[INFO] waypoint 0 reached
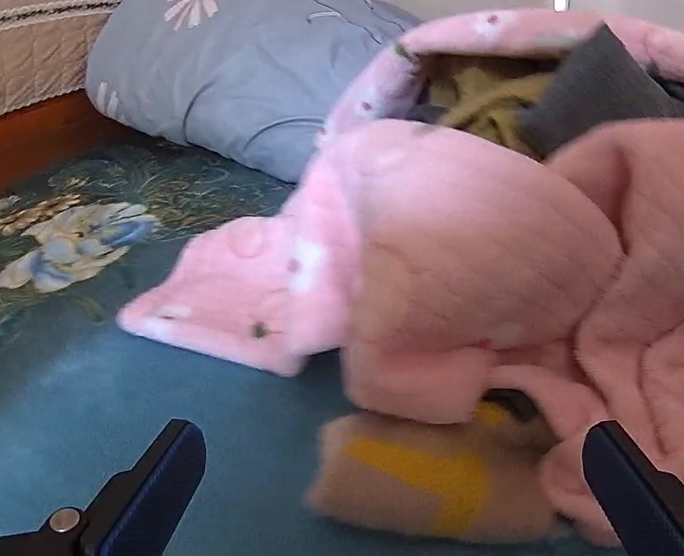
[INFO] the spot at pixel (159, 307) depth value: 28.4 centimeters
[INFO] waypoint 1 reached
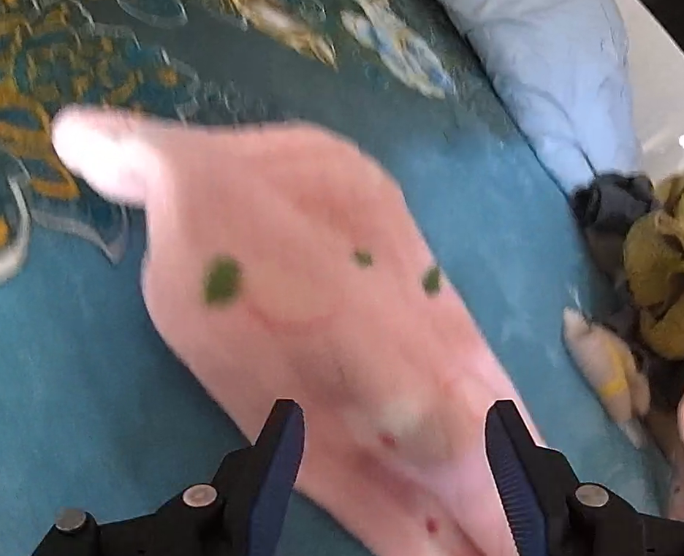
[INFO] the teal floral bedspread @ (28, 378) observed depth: 10.6 centimeters
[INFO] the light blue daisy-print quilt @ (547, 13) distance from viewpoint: 63.3 centimeters
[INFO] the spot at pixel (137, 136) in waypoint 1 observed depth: 13.5 centimeters
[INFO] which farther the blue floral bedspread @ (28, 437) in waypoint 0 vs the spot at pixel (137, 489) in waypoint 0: The blue floral bedspread @ (28, 437) in waypoint 0
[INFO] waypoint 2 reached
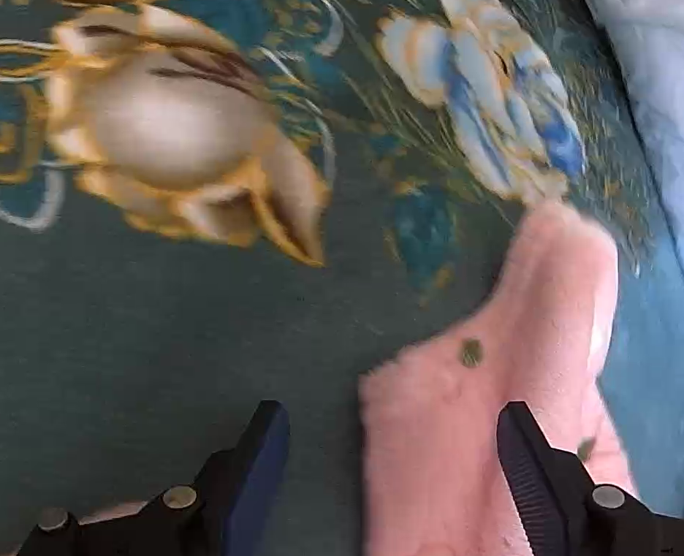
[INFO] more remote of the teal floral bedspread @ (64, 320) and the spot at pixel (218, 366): The spot at pixel (218, 366)
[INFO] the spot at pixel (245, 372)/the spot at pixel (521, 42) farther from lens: The spot at pixel (521, 42)
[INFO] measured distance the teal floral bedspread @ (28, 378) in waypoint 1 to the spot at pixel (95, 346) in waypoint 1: 2.5 centimeters
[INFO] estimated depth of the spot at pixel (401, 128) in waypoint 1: 36.8 centimeters
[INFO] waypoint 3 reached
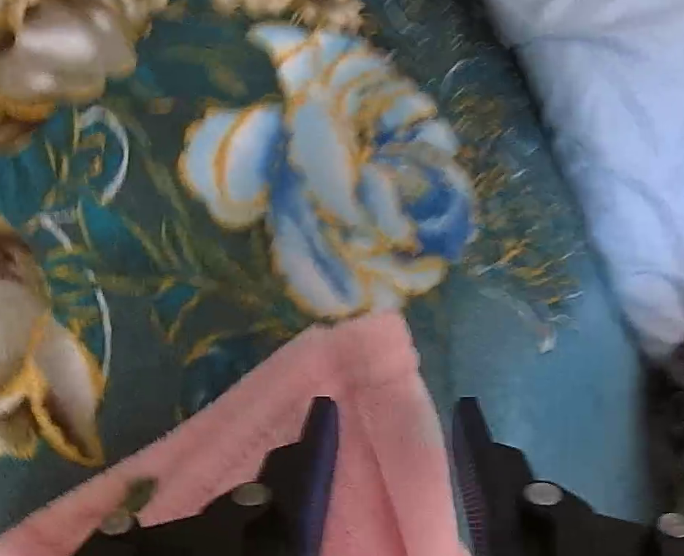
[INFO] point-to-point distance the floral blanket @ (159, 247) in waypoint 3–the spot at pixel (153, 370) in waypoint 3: 5.1 centimeters
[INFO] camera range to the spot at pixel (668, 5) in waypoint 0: 105.3 centimeters
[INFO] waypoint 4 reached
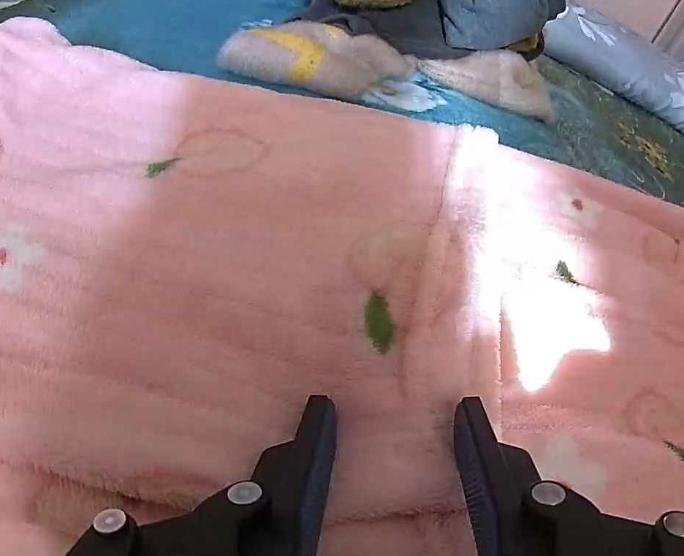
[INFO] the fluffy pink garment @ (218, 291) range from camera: 13.5 centimeters
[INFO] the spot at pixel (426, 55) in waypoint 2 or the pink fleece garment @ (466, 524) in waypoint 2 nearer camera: The pink fleece garment @ (466, 524) in waypoint 2
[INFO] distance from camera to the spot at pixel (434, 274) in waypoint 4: 15.0 centimeters
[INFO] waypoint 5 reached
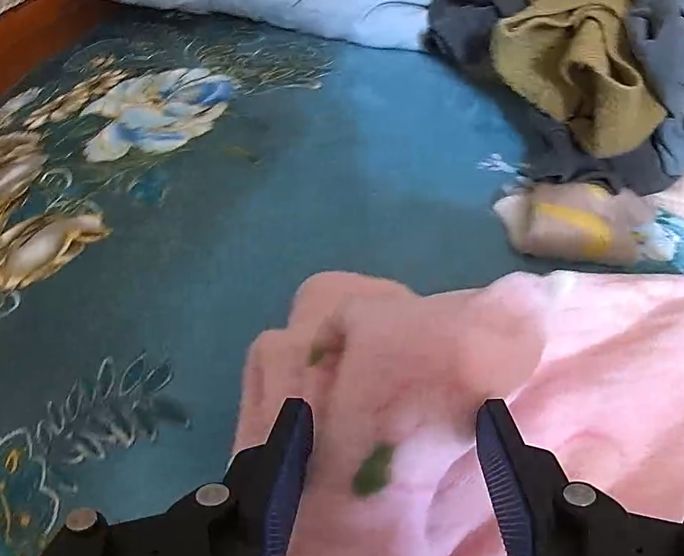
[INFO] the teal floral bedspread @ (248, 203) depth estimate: 33.3 centimeters
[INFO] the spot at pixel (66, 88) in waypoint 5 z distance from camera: 49.7 centimeters
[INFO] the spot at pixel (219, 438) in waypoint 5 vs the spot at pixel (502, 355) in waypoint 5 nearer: The spot at pixel (502, 355) in waypoint 5
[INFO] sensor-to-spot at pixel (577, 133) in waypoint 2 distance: 31.5 centimeters
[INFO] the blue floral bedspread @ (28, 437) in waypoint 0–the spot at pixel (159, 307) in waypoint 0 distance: 12.4 centimeters
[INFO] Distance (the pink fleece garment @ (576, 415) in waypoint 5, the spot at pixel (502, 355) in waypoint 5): 4.3 centimeters
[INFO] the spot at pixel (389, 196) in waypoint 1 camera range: 22.6 centimeters
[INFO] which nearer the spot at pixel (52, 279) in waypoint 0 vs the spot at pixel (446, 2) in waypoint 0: The spot at pixel (52, 279) in waypoint 0
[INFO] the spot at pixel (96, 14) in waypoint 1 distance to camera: 19.9 centimeters
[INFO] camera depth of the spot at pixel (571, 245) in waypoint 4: 21.3 centimeters
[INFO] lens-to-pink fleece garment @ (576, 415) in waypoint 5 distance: 13.8 centimeters
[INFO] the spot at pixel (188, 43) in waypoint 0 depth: 60.5 centimeters
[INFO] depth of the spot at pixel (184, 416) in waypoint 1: 13.3 centimeters
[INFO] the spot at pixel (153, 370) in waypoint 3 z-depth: 15.8 centimeters
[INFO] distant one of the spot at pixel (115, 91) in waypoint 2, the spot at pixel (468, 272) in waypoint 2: The spot at pixel (468, 272) in waypoint 2
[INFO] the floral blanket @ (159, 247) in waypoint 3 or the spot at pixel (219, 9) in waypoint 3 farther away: The spot at pixel (219, 9) in waypoint 3
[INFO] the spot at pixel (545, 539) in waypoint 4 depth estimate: 6.2 centimeters
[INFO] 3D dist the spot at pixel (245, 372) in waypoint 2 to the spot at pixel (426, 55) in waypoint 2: 19.9 centimeters
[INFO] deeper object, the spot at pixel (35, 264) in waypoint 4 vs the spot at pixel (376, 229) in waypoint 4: The spot at pixel (376, 229) in waypoint 4
